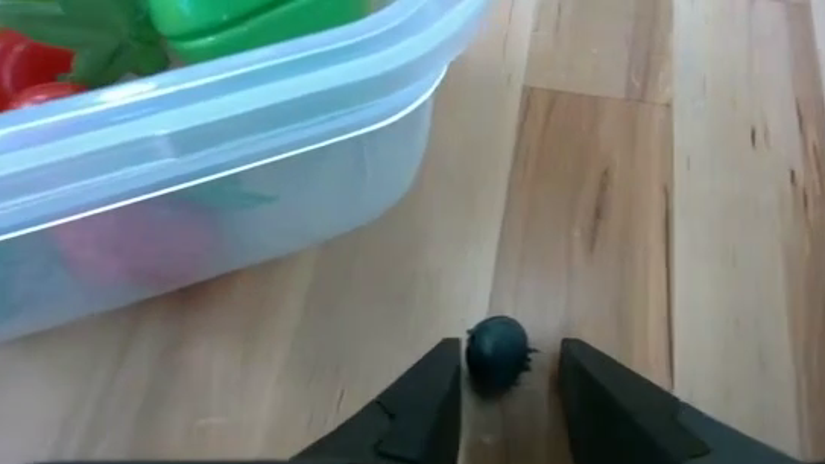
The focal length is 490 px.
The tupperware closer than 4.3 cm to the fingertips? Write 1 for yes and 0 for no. 0
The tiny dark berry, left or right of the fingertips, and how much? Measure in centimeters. Left 0.6 cm
